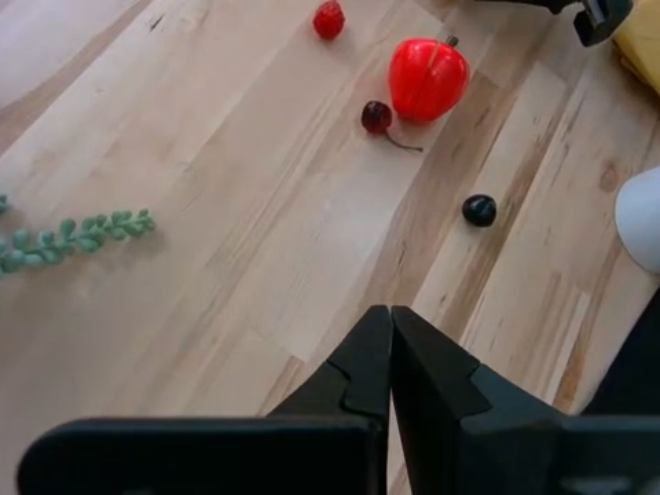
Find the distance between point (421, 30) and the camera. Measure in cm. Tell me briefly. In camera coordinates, point (421, 30) has a depth of 36.6 cm.
Estimate, in the real 3D scene, the distance from point (340, 109) to the dark berry @ (477, 211). Measure in cm. Use a full sentence. The distance separating point (340, 109) and the dark berry @ (477, 211) is roughly 12.7 cm.
What depth would a depth sensor at the camera report for the dark berry @ (477, 211)? Measure in cm. Use a full sentence. From where the picture was taken, the dark berry @ (477, 211) is about 32.1 cm away.
Say how much deeper point (620, 143) sits than point (123, 206). Measure in cm. Use a full sentence. From the viewpoint, point (620, 143) is farther than point (123, 206) by approximately 10.8 cm.
What's the camera's distance to point (340, 109)? Measure in cm. Use a full sentence. The estimated depth of point (340, 109) from the camera is 33.3 cm.
Depth of point (310, 311) from the viewer? Measure in cm. Use a full sentence. The distance between the camera and point (310, 311) comes out to 29.6 cm.
In three-dimensional space, how far apart are point (123, 206) and point (310, 311)? Measure in cm. Tell me briefly. Point (123, 206) and point (310, 311) sit about 13.4 cm from each other.
